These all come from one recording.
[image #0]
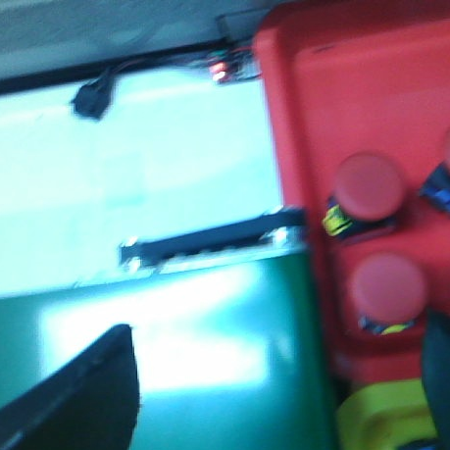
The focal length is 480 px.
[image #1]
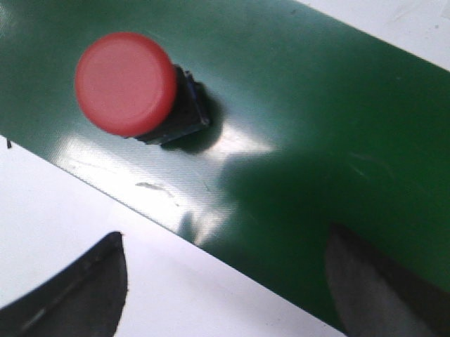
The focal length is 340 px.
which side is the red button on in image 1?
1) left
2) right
1) left

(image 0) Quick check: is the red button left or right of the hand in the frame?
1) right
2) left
1) right

